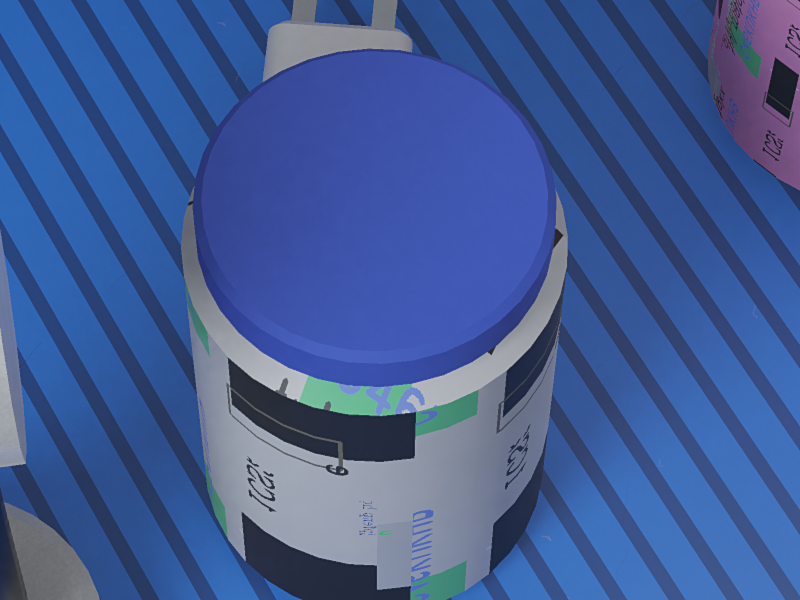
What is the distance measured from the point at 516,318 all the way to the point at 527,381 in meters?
0.029

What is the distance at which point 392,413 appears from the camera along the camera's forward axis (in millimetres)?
670

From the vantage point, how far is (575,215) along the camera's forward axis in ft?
2.726

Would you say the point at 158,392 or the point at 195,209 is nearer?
the point at 195,209

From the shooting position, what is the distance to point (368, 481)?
0.700m

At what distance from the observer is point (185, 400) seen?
2.635ft

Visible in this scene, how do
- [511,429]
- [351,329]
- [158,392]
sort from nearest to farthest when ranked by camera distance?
[351,329] < [511,429] < [158,392]

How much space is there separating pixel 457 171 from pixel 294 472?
3.24 inches

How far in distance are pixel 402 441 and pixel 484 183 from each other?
0.060m

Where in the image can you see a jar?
(374, 324)

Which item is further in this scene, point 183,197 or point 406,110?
point 183,197

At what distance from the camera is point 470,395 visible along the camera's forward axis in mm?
673

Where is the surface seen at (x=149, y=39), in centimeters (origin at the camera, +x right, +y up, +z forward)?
(-7.0, 7.2, 85.6)

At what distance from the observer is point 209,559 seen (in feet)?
2.565

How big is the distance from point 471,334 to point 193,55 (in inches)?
8.74

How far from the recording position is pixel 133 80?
0.850m

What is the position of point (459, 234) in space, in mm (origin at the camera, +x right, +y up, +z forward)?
(13, 14, 668)

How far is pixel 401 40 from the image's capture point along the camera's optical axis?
2.720ft
